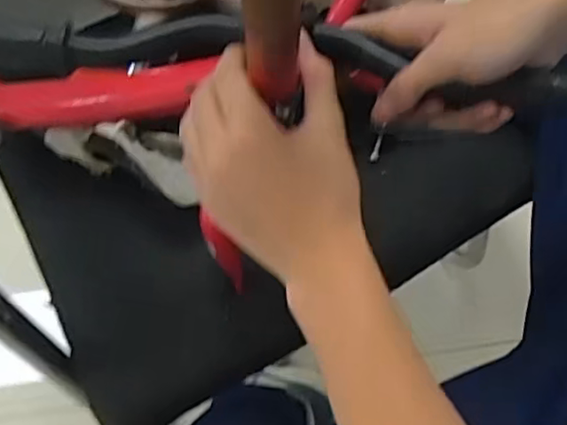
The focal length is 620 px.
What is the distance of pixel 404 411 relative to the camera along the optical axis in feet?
1.046

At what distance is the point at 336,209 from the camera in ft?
1.103

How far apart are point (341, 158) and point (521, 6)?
0.145 meters

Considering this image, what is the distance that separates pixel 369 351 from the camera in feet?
1.080

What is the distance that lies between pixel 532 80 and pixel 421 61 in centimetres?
6.8

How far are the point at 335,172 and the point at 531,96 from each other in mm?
136

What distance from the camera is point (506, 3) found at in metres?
0.363

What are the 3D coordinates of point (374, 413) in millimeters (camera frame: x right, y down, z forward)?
(48, 104, 319)

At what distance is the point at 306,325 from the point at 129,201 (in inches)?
12.60

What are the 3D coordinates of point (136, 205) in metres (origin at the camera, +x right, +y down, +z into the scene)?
(-0.136, -0.007, 0.599)

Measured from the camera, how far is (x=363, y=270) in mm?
335

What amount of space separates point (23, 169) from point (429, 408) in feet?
1.613

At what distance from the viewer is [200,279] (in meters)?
0.559

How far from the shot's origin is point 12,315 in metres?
0.495

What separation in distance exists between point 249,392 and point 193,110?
0.886 ft

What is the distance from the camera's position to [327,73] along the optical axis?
0.349 metres

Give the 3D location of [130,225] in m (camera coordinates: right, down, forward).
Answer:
(-0.139, 0.012, 0.590)

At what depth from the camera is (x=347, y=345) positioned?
0.330 m
